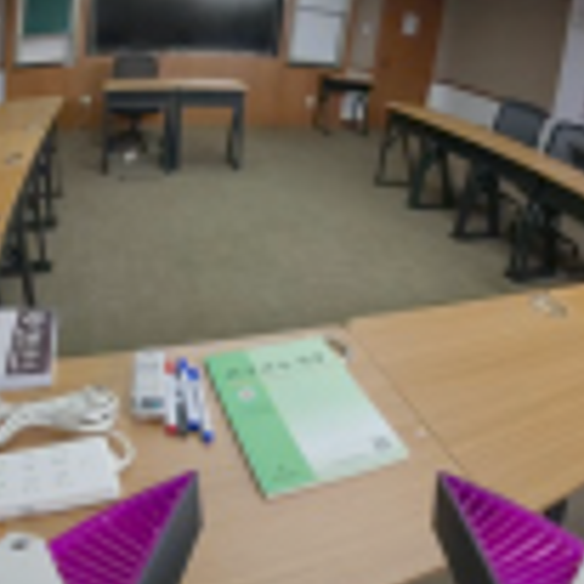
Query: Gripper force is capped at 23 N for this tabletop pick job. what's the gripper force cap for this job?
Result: The gripper force is capped at 23 N.
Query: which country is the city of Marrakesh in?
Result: Marrakesh is in Morocco.
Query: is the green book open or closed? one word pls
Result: Closed
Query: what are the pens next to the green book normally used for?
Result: They're normally used for writing or drawing, most likely on a whiteboard.
Query: how about the spot at pixel (541, 388), is it farther than 6 feet from the camera
Result: no
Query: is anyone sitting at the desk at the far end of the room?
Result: No, nobody is sitting at that desk.
Query: So how far away from us is pixel (428, 405) in this picture?
Result: 2.4 feet
